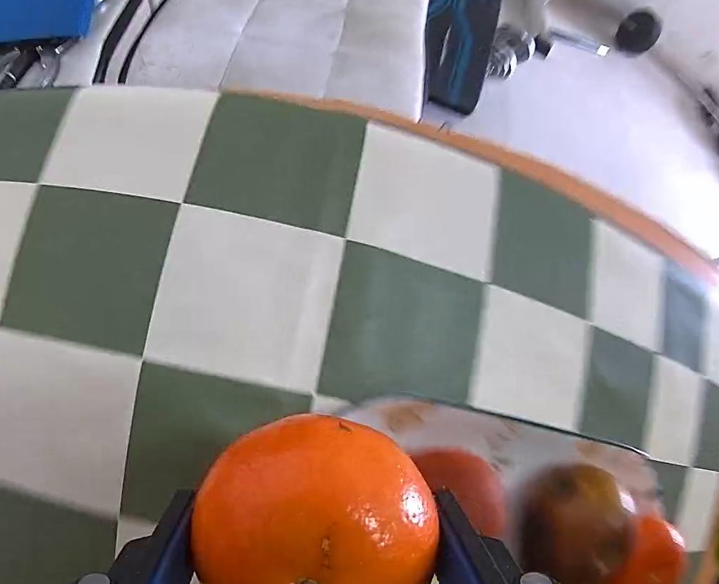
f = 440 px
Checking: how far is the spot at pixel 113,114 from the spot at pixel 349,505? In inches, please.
Straight-line distance, the spot at pixel 113,114 to the spot at pixel 349,505: 8.6 inches.
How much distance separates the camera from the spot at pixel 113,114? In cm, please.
In this image, the depth of the spot at pixel 113,114 is roughly 19.2 centimetres.
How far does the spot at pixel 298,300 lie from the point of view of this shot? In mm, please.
From the viewpoint of this photo, the spot at pixel 298,300 is 200 millimetres away.
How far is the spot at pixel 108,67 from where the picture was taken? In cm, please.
The distance between the lens and the spot at pixel 108,67 is 50.8 centimetres.
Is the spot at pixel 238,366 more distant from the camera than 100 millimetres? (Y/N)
Y
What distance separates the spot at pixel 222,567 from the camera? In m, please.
Along the camera's viewing axis, the spot at pixel 222,567 is 0.075 metres out.
